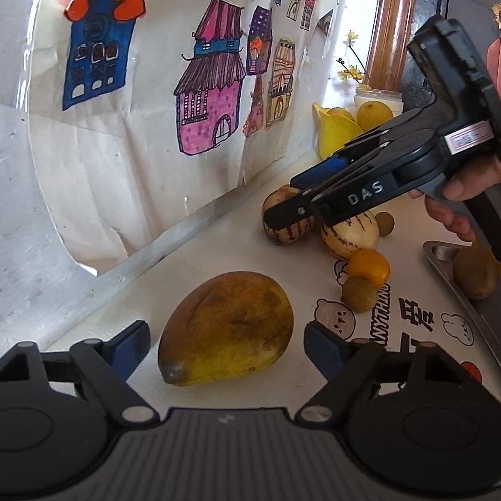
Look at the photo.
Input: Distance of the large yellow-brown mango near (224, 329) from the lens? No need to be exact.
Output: 12 cm.
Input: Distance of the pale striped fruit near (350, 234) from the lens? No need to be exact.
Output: 24 cm.
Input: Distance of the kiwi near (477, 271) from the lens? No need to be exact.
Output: 23 cm.
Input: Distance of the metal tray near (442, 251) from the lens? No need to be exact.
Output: 30 cm.
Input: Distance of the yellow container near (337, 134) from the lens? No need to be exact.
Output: 41 cm.
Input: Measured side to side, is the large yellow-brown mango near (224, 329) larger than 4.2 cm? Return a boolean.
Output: True
